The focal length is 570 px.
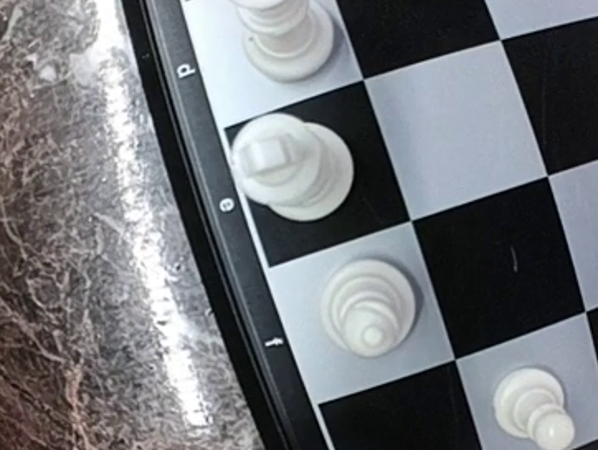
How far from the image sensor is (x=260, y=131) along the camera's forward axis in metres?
0.079

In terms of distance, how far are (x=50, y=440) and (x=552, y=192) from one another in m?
0.147

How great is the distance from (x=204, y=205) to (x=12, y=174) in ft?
0.209

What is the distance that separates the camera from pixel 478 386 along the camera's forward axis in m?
0.115

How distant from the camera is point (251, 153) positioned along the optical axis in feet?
0.246

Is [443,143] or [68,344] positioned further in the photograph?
[68,344]

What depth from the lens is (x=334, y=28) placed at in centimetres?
11.7

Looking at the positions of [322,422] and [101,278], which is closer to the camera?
[322,422]

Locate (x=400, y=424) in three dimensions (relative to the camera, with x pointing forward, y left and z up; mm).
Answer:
(117, -22, -44)

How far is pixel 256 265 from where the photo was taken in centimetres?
12.0

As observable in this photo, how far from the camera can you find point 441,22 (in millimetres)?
115

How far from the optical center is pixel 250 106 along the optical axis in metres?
0.119

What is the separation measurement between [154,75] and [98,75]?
0.029 meters

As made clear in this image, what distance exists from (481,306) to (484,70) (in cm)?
5.1

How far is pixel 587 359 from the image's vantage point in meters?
0.113

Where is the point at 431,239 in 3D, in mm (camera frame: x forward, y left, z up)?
(116, -28, -3)

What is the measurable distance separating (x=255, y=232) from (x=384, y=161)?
0.031m

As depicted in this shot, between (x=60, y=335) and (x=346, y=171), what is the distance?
9.0 cm

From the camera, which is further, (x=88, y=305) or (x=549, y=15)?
(x=88, y=305)

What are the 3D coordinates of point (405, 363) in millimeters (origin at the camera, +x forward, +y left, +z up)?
(117, -23, -30)

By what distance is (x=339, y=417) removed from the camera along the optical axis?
119 mm
